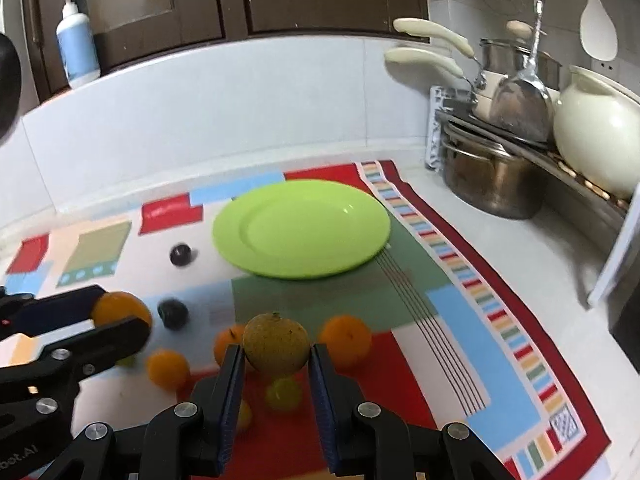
greater camera distance (the yellow-green fruit at (275, 344), the green plate):
the green plate
real distance the green plate at (297, 229) to the pot rack at (449, 105):
37.1 centimeters
required jaw opening for the yellow-green fruit at (275, 344):
2.5 centimeters
